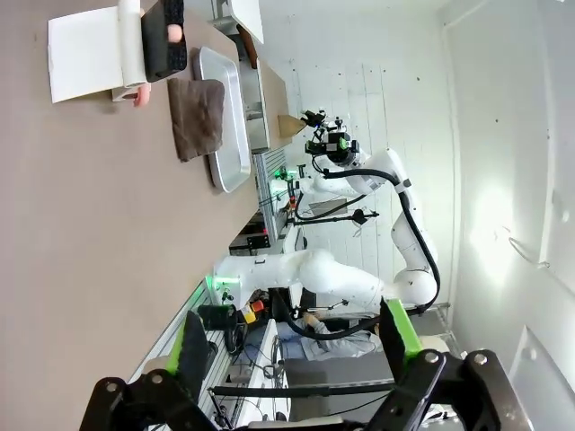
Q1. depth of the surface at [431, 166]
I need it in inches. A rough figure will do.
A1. The surface at [431, 166] sits about 145 inches away.

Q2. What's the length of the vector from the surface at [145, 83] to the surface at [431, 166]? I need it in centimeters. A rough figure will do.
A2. Around 390 centimeters, point to point.

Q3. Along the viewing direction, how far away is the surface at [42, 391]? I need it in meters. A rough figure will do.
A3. Maybe 0.22 meters.

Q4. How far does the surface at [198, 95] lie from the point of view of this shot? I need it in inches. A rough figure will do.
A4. The camera is 24 inches from the surface at [198, 95].

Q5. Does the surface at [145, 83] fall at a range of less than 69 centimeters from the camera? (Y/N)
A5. Y

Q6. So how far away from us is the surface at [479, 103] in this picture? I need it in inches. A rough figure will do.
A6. Maybe 111 inches.

